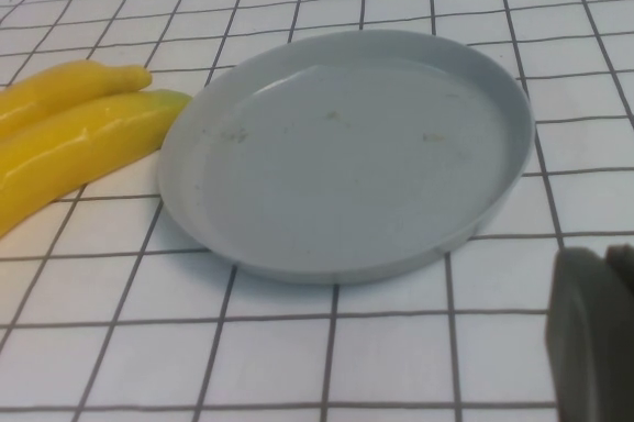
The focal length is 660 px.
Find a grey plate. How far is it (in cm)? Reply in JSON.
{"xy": [352, 150], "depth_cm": 34.4}
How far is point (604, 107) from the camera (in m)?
0.348
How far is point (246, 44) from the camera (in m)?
0.438
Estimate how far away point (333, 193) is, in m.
0.321
